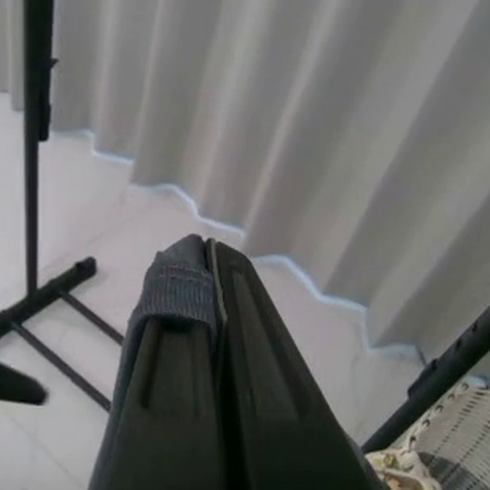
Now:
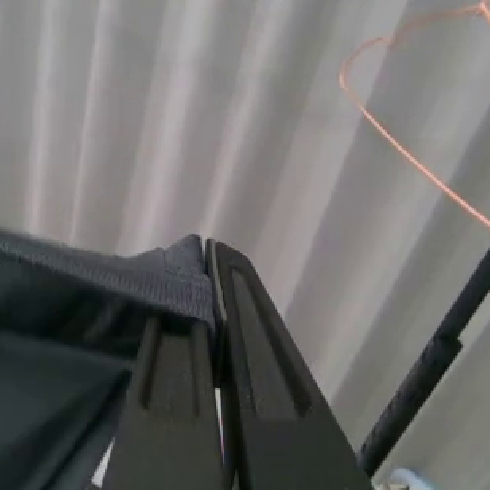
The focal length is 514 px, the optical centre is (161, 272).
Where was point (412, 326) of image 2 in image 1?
out of view
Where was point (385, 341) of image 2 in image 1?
[481, 240]
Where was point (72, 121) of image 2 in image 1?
out of view
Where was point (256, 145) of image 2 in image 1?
[359, 7]
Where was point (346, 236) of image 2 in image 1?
[452, 119]
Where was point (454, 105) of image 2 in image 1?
out of view
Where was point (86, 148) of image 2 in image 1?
[162, 13]
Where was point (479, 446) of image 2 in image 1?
out of view
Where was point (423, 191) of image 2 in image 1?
out of view
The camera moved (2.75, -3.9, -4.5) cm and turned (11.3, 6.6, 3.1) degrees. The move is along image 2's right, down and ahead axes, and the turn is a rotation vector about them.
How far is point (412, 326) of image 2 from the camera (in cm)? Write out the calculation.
In image 1: out of view, so can't triangulate
Depth by eye ≈ 111.3 cm
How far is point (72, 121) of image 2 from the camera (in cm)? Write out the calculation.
In image 1: out of view, so can't triangulate
Depth by eye ≈ 140.9 cm
